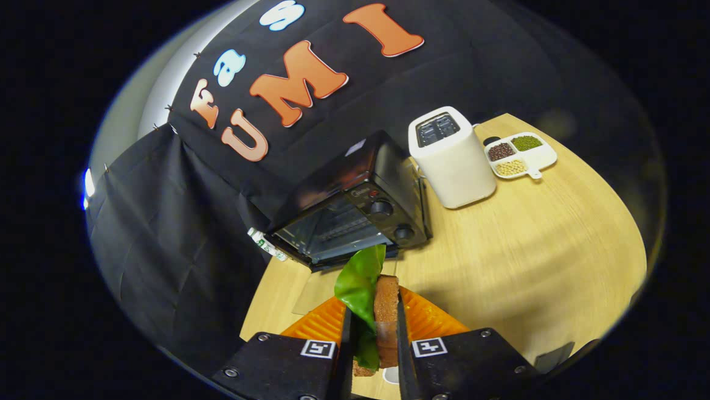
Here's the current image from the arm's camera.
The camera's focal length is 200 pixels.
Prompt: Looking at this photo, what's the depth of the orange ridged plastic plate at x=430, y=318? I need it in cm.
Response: 8.5 centimeters.

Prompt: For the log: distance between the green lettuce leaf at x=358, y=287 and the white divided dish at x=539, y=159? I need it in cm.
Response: 44.3 centimeters.

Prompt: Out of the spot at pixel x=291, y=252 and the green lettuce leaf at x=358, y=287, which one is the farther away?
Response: The spot at pixel x=291, y=252.

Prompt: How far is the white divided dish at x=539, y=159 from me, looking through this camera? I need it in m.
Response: 0.271 meters.

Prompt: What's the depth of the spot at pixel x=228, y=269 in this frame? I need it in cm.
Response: 91.5 centimeters.

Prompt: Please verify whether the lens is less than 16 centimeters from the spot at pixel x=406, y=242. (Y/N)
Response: N.

